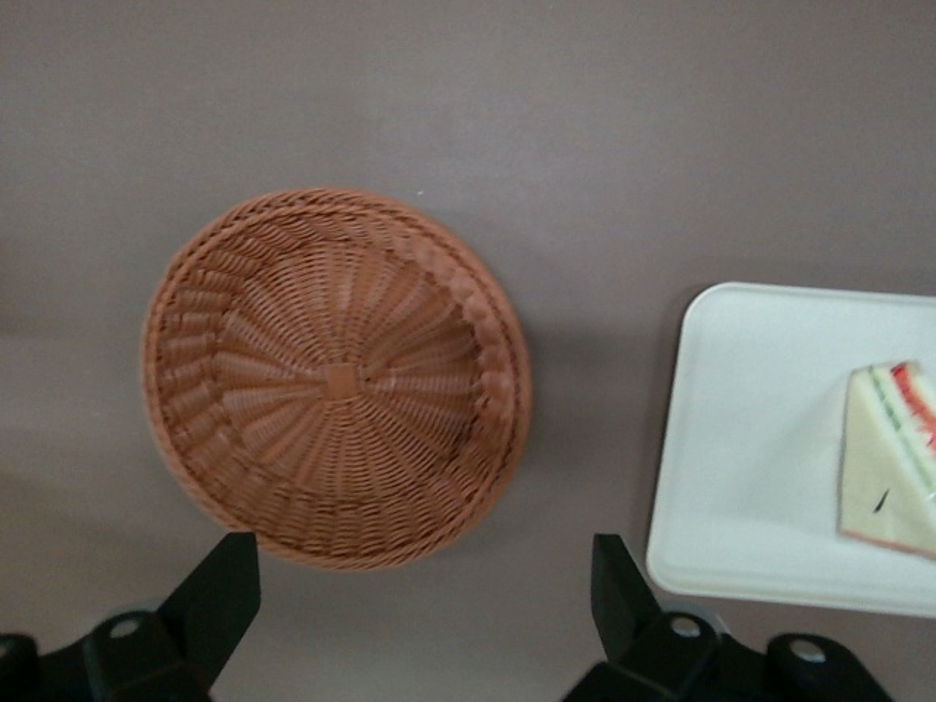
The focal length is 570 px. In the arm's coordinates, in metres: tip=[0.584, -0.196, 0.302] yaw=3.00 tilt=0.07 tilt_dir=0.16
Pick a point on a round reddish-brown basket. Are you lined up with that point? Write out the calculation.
Round reddish-brown basket: pixel (337, 361)
Going straight down, the gripper lands at: (479, 358)
Offset right in the image ~ -0.114 m
Offset up in the image ~ -0.004 m
Image right, in the arm's axes = (cos(yaw), sin(yaw)) = (cos(3.00), sin(3.00)) = (-0.990, 0.141)
Image up, in the arm's axes = (-sin(yaw), cos(yaw)) = (-0.141, -0.990)
Move = offset right * image right + offset up * image up = -0.114 * (-0.990, 0.141) + (-0.004) * (-0.141, -0.990) = (0.113, -0.012) m
Target = tip + move = (0.584, -0.196) + (0.113, -0.012) = (0.697, -0.208) m
Length of the move = sqrt(0.113**2 + (-0.012)**2) = 0.114 m
Lined up (within 0.02 m)? 0.114 >= 0.02, so no
